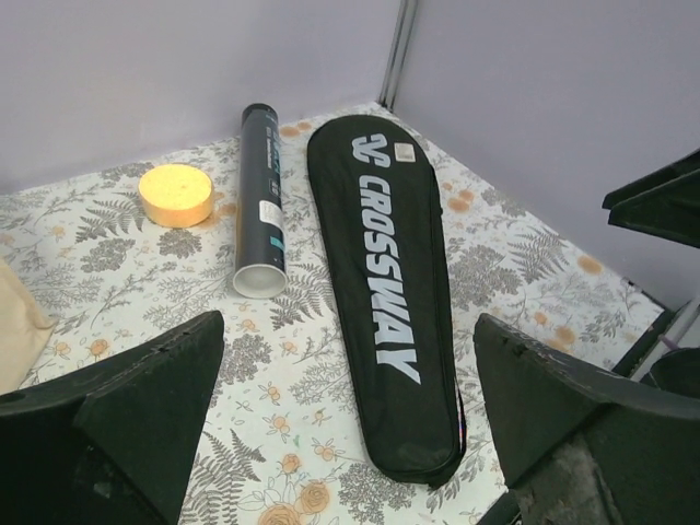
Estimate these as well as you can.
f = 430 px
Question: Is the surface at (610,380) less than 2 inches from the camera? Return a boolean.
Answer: false

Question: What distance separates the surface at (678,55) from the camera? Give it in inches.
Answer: about 22.8 inches

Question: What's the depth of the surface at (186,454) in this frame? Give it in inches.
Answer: about 4.6 inches

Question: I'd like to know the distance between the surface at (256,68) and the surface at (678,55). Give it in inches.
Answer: about 25.2 inches

